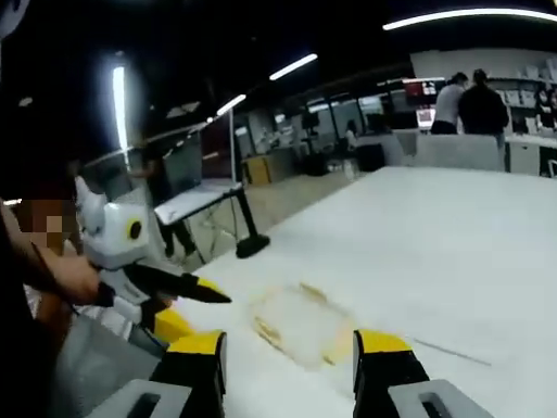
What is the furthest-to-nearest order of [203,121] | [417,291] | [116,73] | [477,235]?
1. [203,121]
2. [116,73]
3. [477,235]
4. [417,291]

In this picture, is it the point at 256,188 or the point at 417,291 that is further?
the point at 256,188

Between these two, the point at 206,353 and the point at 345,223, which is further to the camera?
the point at 345,223

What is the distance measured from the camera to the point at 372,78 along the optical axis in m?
4.159

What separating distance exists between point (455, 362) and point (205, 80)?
5.140 m

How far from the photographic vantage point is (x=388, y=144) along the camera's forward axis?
3.774 m

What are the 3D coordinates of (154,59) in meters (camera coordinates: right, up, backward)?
(-1.939, 2.368, -2.638)

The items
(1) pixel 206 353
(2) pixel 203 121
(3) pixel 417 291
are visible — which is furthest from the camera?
(2) pixel 203 121

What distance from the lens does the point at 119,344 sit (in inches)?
8.58

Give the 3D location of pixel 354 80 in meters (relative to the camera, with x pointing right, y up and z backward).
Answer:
(1.644, 2.867, -4.327)

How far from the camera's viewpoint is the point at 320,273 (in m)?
0.427

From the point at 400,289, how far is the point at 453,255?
0.145m

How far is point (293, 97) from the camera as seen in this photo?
4951mm

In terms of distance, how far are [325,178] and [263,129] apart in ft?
6.705

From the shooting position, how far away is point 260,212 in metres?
3.531

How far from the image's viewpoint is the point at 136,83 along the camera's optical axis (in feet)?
9.697

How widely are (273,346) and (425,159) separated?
112.2 cm

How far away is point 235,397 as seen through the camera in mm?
209

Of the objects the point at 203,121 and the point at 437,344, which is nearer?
the point at 437,344

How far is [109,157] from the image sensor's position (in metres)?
4.180

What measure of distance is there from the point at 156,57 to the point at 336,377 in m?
4.029

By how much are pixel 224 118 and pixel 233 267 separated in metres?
0.469

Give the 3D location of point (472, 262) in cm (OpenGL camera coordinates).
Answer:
(35.4, -9.1, -29.9)
